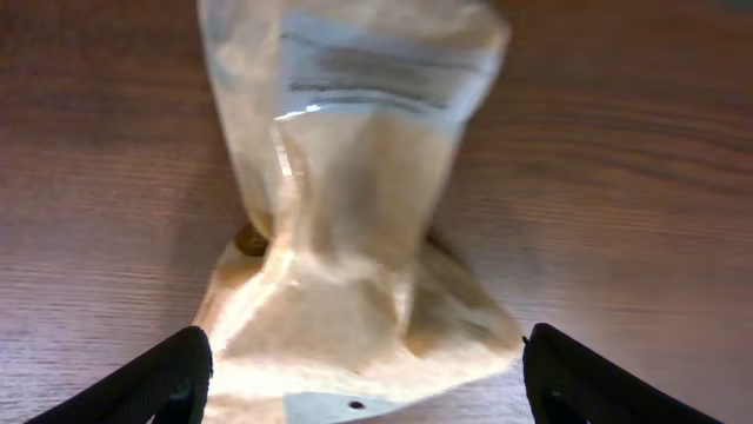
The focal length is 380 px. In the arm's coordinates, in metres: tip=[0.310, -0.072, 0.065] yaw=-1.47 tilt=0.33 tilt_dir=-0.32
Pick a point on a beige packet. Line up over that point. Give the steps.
Beige packet: pixel (351, 323)
Spot straight below the gripper: (359, 294)
Gap right in the image: about -0.003 m
Gap up in the image: about -0.011 m
Image right, in the arm's axes = (cos(yaw), sin(yaw)) = (cos(-1.47), sin(-1.47)) = (0.101, -0.995)
Image up, in the arm's axes = (-sin(yaw), cos(yaw)) = (0.995, 0.101)
Move = gap right * image right + gap up * image up = -0.003 * (0.101, -0.995) + (-0.011) * (0.995, 0.101) = (-0.011, 0.002) m
Target = tip + move = (0.310, -0.072) + (-0.011, 0.002) = (0.299, -0.070) m
Length of the move = sqrt((-0.011)^2 + 0.002^2) = 0.011 m
Already lined up (within 0.02 m)? 0.011 < 0.02, so yes
